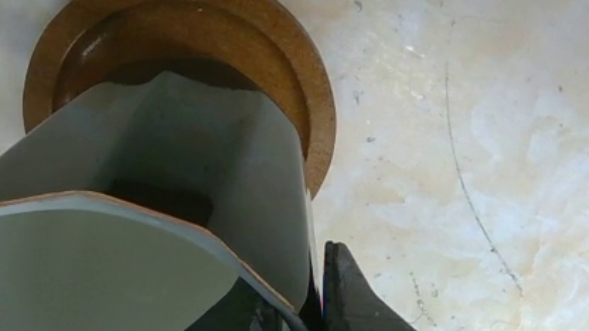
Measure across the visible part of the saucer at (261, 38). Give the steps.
Actual span ≈ 9.9 cm
Edges: (43, 32), (333, 98)
Span in the image = √((333 - 43)² + (98 - 32)²) = 297 px
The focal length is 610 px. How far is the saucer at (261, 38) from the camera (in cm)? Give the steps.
Distance from the camera = focal length × actual span / span in the image = 610 × 9.9 / 297 = 20.3 cm
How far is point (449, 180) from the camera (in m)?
0.240
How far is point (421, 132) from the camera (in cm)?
23.0
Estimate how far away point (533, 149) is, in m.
0.235
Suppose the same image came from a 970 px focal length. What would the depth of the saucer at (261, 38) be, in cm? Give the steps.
Distance from the camera = focal length × actual span / span in the image = 970 × 9.9 / 297 = 32.3 cm
